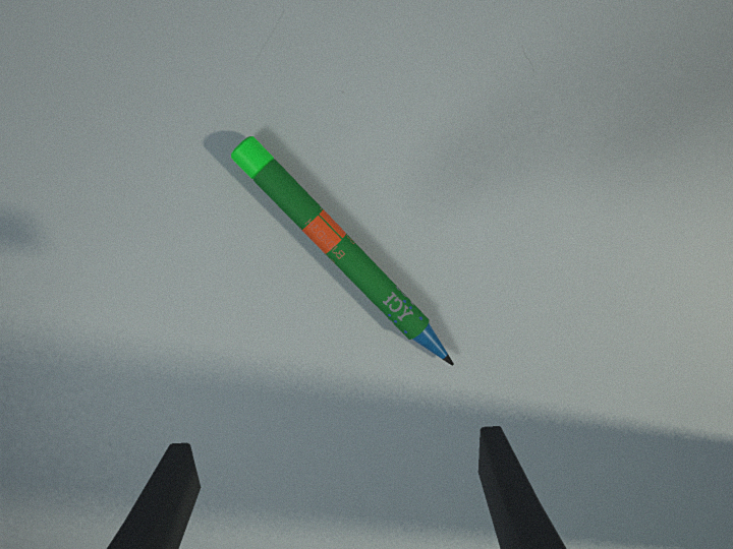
Q: Tell me how far into the scene the surface at (654,345) sits, measured from the camera. Report lengths in cm. Round it. Answer in a sentence.
A: I'd say 26 centimetres.
Q: How far does the marker at pixel (336,244) lie from the point of view of this shot, in cm? Round it. Tell me briefly.
A: Roughly 23 centimetres.
Q: How far away from the viewer does the surface at (217,402) sit, in cm? Round it. Answer in a sentence.
A: The surface at (217,402) sits about 25 centimetres away.
Q: If I'm looking through this camera, how far away is the surface at (599,410), in cm? Round it. Tell me briefly.
A: 26 centimetres or so.
